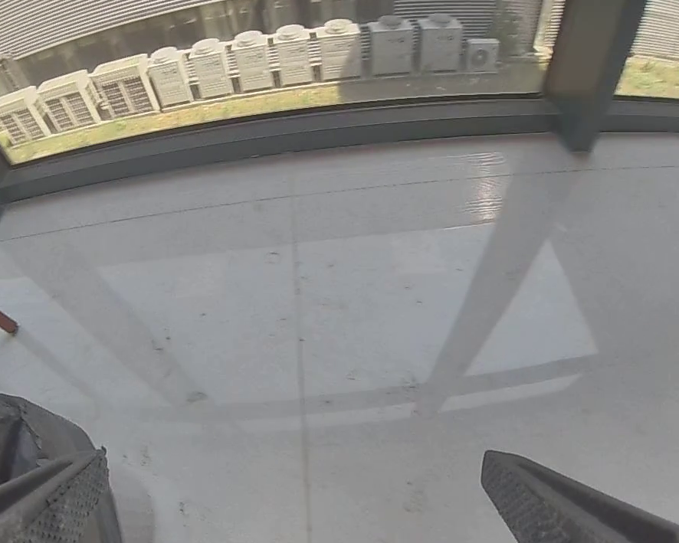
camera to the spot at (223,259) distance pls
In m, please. 0.692 m, roughly.
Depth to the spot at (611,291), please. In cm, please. That's 62.6 cm.
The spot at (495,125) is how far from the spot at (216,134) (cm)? Just about 63.0 cm.
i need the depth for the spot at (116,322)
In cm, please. Somewhere near 62.3 cm.
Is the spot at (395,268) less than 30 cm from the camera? No.
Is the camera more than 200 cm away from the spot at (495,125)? No.
